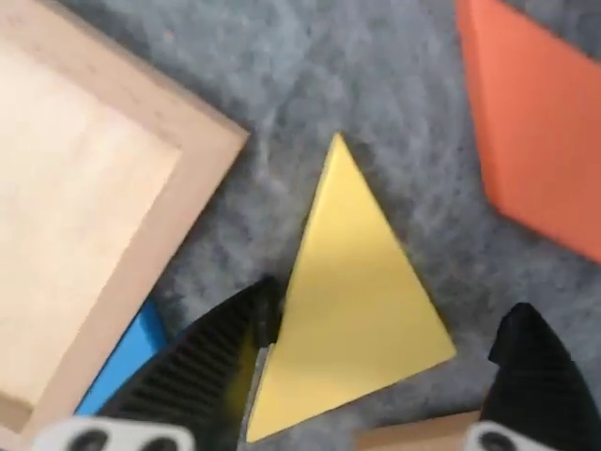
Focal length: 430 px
Q1. How far back from the lens is the spot at pixel (66, 303)? Report lengths in inches.
A1. 4.6 inches

Q2. Estimate, in the real 3D scene, the distance from the spot at pixel (66, 303) to the spot at pixel (292, 352). Report lengths in inches.
A2. 2.5 inches

Q3. Camera distance of the spot at pixel (349, 221)? Report lengths in inches.
A3. 4.2 inches

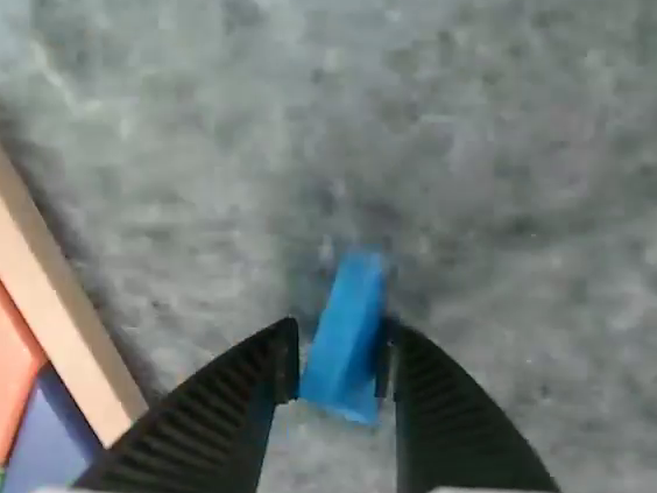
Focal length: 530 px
Q4. How far back from the lens is the spot at pixel (642, 345)? Report lengths in inches.
A4. 5.1 inches

Q5. Estimate, in the real 3D scene, the distance from the spot at pixel (68, 248) to the spot at pixel (94, 252). Report lengths in inches.
A5. 0.3 inches

Q6. Camera distance of the spot at pixel (68, 248)? Report lengths in inches.
A6. 5.0 inches

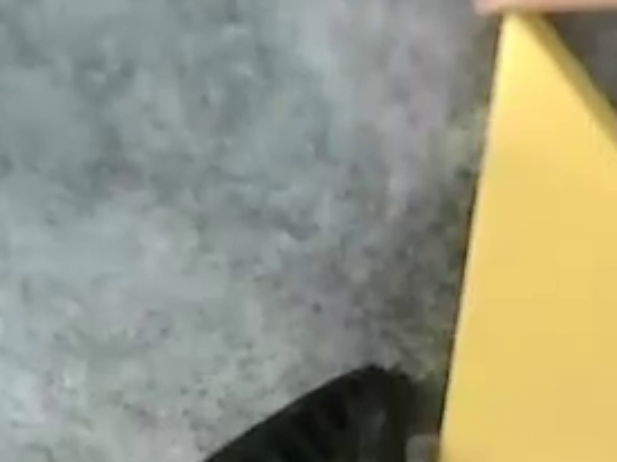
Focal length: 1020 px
Q7. How far back from the lens is the spot at pixel (407, 321)? Report lengths in inches.
A7. 4.7 inches

Q8. Estimate, in the real 3D scene, the distance from the spot at pixel (407, 321) to the spot at pixel (310, 357). Report lengths in inches.
A8. 0.5 inches

Q9. Camera distance of the spot at pixel (104, 243)? Report lengths in inches.
A9. 4.8 inches

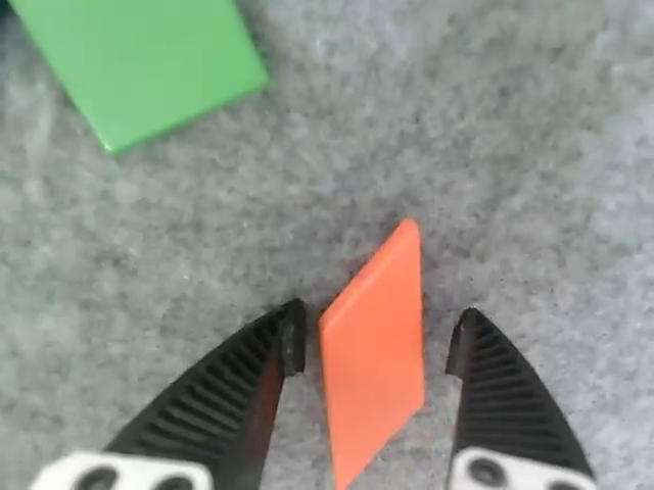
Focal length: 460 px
Q10. How far back from the lens is the spot at pixel (377, 343)? Report lengths in inches.
A10. 5.0 inches

Q11. Estimate, in the real 3D scene, the distance from the spot at pixel (377, 343) to the spot at pixel (616, 37). Report lengths in inches.
A11. 4.2 inches

Q12. Camera distance of the spot at pixel (556, 72)? Report lengths in inches.
A12. 5.0 inches

